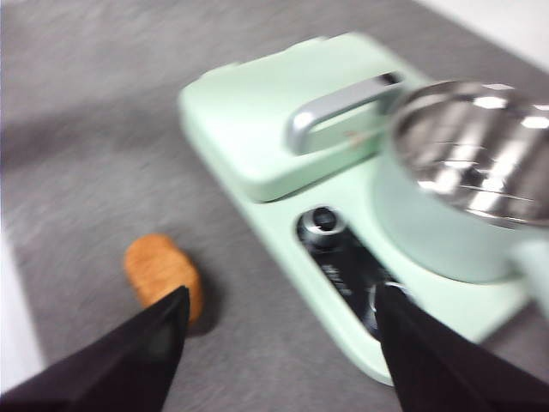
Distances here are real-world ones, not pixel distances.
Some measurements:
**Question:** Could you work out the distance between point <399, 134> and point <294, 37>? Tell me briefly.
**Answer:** As the crow flies, point <399, 134> to point <294, 37> is 387 millimeters.

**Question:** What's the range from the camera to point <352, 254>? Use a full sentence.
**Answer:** Relative to the camera, point <352, 254> sits at a depth of 329 millimeters.

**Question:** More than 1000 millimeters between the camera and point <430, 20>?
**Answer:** No.

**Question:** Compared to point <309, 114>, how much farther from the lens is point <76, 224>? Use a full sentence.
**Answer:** Subtracting the depth of point <309, 114> from that of point <76, 224> gives 66 millimeters.

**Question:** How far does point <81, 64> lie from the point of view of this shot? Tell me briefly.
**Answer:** Point <81, 64> appears at a camera distance of 569 millimeters.

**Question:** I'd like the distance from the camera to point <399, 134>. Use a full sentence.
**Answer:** Seen from the camera, point <399, 134> lies at a depth of 329 millimeters.

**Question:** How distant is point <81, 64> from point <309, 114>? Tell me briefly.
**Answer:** The Euclidean distance from point <309, 114> to point <81, 64> measures 414 millimeters.

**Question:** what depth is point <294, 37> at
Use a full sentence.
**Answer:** In this image, the depth of point <294, 37> is roughly 640 millimeters.

